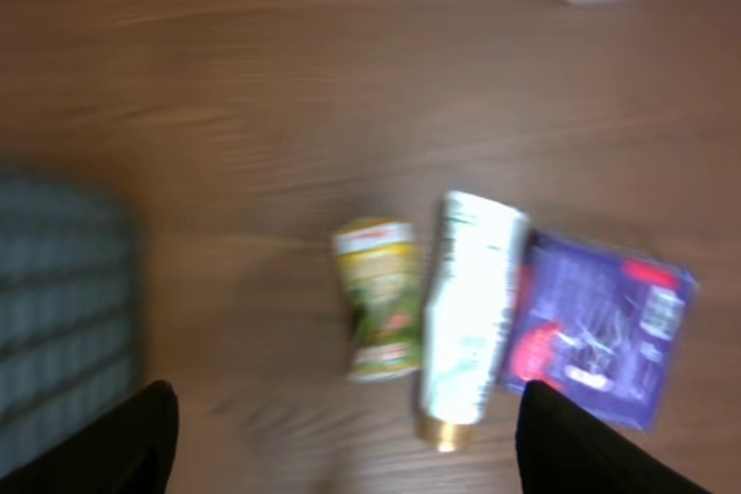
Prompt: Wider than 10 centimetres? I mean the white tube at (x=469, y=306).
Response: no

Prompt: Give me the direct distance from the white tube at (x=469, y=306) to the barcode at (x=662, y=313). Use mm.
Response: ~142 millimetres

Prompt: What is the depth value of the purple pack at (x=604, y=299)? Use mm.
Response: ~339 millimetres

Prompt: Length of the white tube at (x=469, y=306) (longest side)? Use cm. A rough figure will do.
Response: ~21 centimetres

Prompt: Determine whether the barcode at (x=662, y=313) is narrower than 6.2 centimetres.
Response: yes

